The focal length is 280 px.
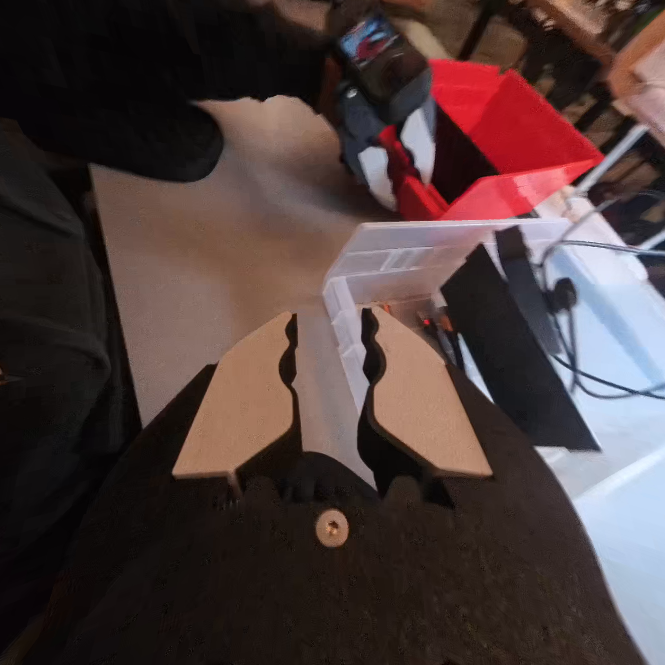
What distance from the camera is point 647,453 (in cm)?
23.0

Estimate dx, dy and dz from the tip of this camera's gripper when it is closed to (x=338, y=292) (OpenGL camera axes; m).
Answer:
(0.005, 0.026, -0.098)

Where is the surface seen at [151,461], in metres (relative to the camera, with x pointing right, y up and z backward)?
(-0.042, -0.030, -0.064)

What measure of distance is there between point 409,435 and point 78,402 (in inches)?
8.99

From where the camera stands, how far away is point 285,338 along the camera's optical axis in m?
0.11

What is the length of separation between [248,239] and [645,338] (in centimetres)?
57.5

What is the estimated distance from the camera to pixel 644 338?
41.1 centimetres

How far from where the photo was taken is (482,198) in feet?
1.00

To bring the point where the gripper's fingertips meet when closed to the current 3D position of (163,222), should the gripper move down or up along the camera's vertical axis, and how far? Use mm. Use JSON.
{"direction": "up", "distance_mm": 103}

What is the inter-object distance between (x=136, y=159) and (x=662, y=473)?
66.4cm

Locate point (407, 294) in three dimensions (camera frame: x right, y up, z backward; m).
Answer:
(0.086, 0.043, -0.322)

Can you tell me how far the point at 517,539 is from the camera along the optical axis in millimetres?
51

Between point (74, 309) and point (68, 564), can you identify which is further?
point (74, 309)

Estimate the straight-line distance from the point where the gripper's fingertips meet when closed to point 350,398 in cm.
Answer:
13.3

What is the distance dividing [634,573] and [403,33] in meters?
0.49

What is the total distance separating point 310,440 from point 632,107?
590mm

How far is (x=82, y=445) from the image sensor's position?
19.4cm

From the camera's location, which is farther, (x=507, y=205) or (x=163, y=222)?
(x=507, y=205)

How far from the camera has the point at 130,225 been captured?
27.2cm

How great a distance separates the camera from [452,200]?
0.39 metres

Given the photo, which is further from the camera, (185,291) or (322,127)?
(322,127)

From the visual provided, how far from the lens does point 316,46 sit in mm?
258

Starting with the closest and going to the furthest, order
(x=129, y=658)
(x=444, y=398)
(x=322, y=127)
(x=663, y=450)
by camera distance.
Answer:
(x=129, y=658)
(x=444, y=398)
(x=663, y=450)
(x=322, y=127)

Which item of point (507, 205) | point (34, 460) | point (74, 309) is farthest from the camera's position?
point (507, 205)

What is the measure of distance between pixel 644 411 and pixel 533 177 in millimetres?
318

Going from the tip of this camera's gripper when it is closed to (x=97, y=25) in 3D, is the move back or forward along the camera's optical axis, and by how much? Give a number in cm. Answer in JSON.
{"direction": "forward", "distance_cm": 9.9}

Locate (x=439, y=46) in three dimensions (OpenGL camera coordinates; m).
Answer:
(0.229, 0.613, -0.599)
